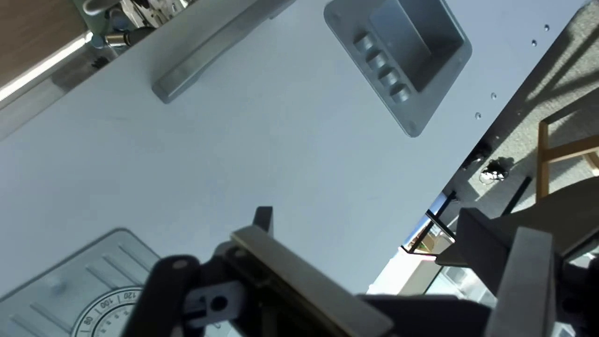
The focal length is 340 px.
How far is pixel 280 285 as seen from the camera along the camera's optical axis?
8.8 cm

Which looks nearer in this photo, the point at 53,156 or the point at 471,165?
the point at 53,156

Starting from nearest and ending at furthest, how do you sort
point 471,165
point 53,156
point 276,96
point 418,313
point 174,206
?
point 418,313
point 53,156
point 174,206
point 276,96
point 471,165

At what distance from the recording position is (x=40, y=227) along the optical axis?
9.59 inches

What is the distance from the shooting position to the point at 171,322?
78 mm

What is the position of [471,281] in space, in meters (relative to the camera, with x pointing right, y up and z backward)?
(1.631, -1.058, -3.283)

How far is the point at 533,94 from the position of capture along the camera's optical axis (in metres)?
1.652

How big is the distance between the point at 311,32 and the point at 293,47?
2.2cm

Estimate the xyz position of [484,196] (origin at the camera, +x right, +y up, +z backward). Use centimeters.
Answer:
(128.8, -18.3, -241.4)

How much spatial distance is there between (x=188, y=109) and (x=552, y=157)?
183.2 cm

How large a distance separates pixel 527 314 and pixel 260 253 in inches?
2.78

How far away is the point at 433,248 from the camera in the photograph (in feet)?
8.282

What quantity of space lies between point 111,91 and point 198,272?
0.668ft

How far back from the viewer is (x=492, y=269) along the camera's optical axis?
134mm

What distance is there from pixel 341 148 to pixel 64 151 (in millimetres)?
236

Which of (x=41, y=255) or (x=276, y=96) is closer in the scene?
(x=41, y=255)

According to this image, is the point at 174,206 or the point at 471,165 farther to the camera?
the point at 471,165

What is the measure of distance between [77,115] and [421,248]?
103.25 inches

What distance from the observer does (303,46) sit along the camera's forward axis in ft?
1.028

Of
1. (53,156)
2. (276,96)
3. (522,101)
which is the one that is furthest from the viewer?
(522,101)

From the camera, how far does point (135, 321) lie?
7.8 centimetres

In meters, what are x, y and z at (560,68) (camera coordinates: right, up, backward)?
(1.113, 0.438, -1.477)

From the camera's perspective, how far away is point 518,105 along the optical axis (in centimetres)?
175.6
